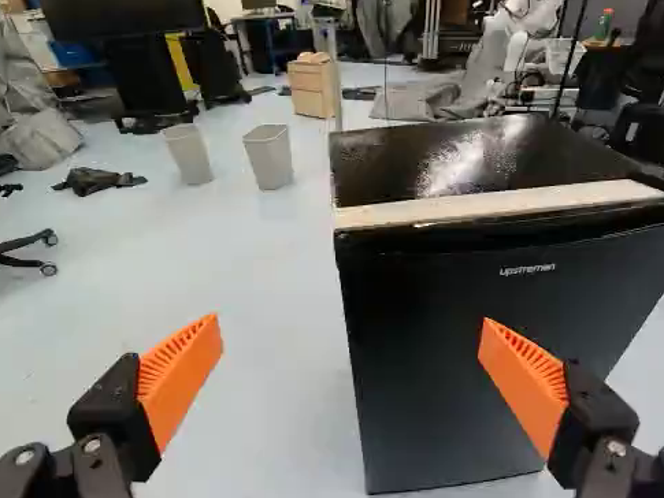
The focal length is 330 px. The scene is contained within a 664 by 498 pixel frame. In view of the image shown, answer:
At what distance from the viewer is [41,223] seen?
7.472 feet

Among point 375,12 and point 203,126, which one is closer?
point 203,126

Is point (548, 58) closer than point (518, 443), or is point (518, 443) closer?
point (518, 443)

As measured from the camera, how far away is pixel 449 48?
515.9 cm

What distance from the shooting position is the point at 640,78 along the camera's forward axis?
74.98 inches

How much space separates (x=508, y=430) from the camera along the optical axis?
2.134 ft

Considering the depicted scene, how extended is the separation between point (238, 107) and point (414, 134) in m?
4.556

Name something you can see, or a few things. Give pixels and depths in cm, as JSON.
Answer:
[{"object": "pale strip", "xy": [504, 203], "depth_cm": 40.0}]

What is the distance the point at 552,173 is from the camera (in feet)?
1.496

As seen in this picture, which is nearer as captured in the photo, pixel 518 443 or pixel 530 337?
pixel 530 337

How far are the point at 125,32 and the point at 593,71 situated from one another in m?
3.972

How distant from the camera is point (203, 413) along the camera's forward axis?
1049mm

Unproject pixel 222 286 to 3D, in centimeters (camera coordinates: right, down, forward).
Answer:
(-49.9, 17.4, 154.4)

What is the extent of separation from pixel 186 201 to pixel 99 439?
7.970 ft

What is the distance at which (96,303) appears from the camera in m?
1.554

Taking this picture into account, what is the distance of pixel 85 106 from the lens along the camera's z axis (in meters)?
5.212

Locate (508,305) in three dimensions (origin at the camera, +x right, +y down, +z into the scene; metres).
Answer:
(0.244, 0.078, 0.434)

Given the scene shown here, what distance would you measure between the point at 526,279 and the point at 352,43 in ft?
26.672
